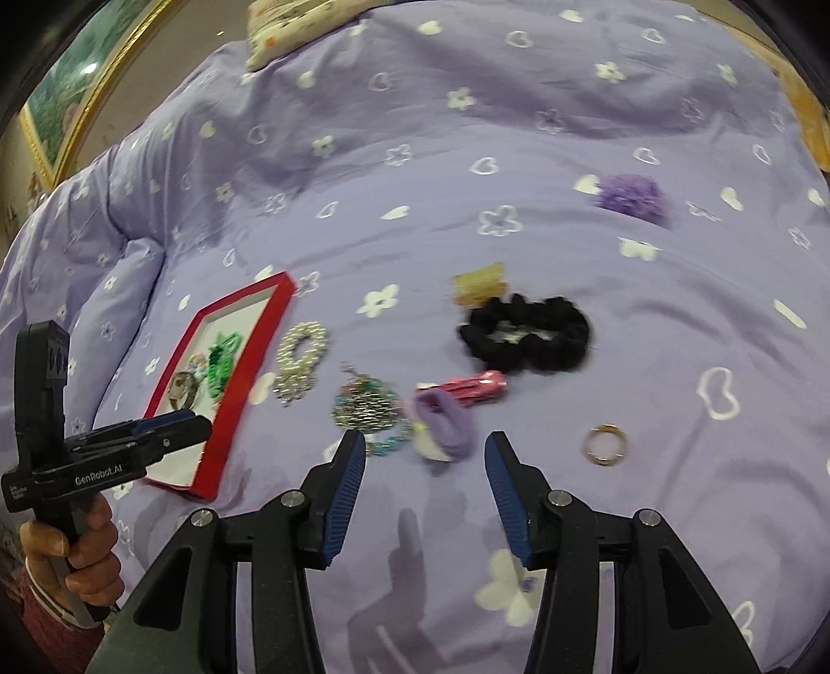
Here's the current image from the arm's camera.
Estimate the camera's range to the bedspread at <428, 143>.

Approximately 41.8 centimeters.

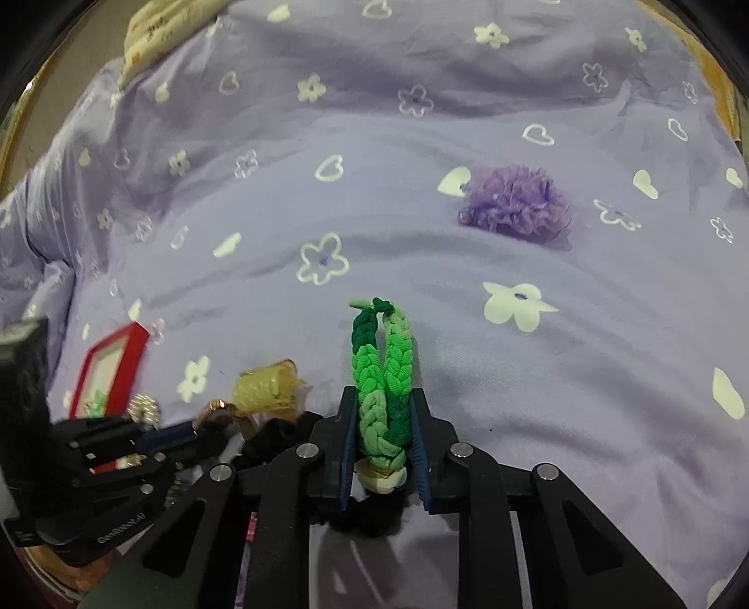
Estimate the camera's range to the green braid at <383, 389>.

Approximately 11.6 centimeters.

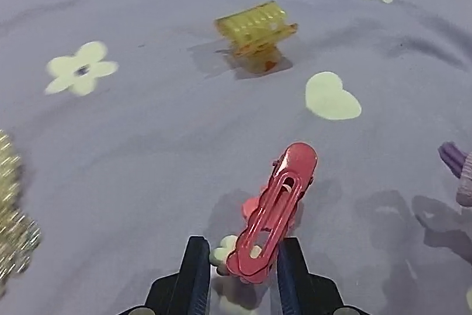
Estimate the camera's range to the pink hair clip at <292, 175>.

Approximately 13.6 centimeters.

